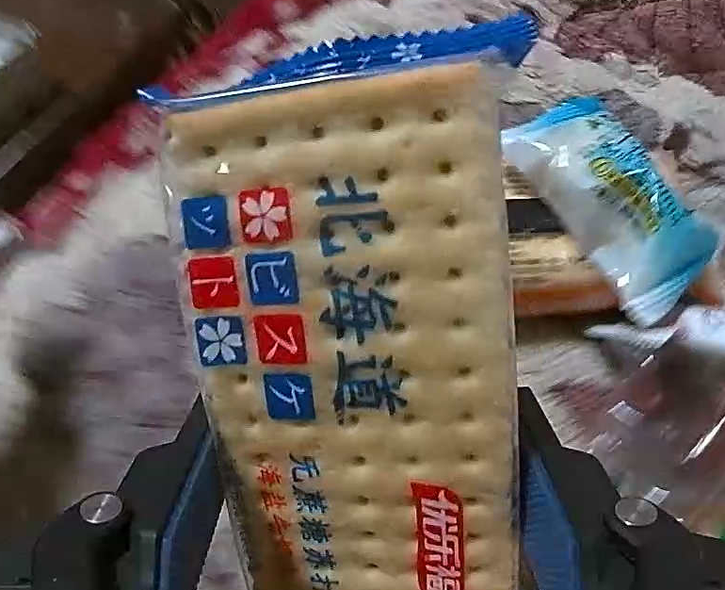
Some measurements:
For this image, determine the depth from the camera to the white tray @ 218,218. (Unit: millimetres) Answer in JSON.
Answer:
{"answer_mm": null}
